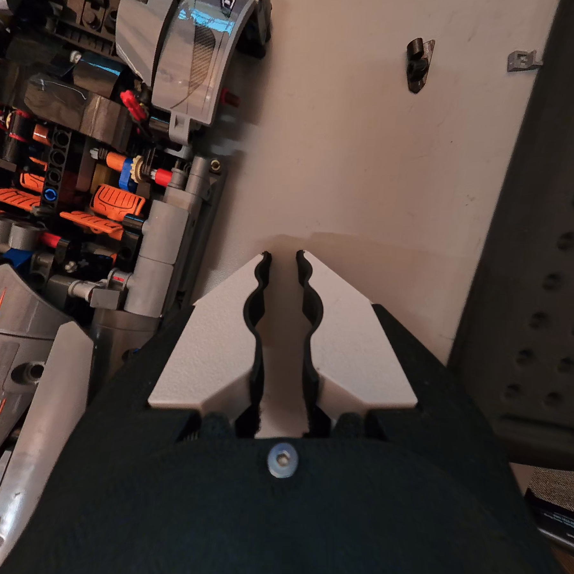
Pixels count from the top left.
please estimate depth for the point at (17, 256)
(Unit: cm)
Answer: 9.7 centimetres
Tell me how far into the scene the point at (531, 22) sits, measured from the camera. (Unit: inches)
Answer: 5.2 inches
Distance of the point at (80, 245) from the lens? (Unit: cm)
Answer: 10.6 centimetres
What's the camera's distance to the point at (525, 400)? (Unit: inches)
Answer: 5.9 inches
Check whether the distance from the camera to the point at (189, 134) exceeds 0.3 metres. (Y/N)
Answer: N
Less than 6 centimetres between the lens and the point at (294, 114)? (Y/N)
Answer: N
